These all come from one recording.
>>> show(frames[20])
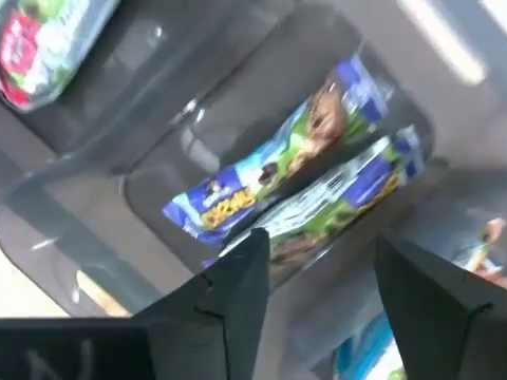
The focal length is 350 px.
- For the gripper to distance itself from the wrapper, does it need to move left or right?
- Left.
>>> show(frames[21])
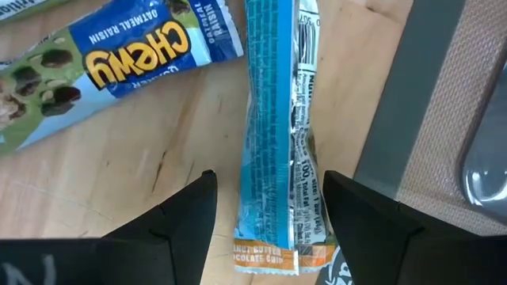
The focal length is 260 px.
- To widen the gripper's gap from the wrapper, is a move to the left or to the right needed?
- Right.
